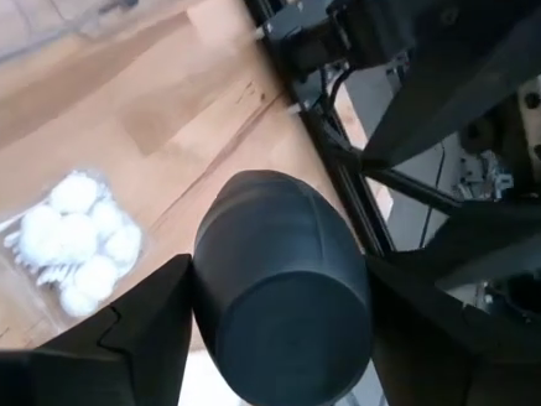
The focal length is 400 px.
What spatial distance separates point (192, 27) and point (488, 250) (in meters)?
0.376

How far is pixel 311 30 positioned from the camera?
501 mm

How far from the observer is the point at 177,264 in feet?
0.315

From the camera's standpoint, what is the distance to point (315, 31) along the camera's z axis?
49.7cm

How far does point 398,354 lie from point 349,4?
0.443 metres

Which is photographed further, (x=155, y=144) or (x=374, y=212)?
(x=374, y=212)

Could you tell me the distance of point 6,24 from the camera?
0.260 meters

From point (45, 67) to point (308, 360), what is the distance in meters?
0.292

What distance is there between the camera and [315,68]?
0.522 metres

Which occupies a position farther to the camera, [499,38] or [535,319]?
[535,319]

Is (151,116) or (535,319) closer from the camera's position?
(535,319)

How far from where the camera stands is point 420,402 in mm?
76

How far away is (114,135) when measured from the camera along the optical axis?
31.6cm

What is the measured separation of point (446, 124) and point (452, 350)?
0.237 feet

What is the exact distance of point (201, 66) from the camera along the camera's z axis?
0.416m

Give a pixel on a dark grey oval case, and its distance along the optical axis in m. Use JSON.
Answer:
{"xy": [276, 277], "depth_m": 0.074}

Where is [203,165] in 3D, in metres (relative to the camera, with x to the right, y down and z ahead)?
(-0.067, -0.038, 0.395)

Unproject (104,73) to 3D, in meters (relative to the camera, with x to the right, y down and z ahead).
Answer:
(-0.136, -0.106, 0.318)
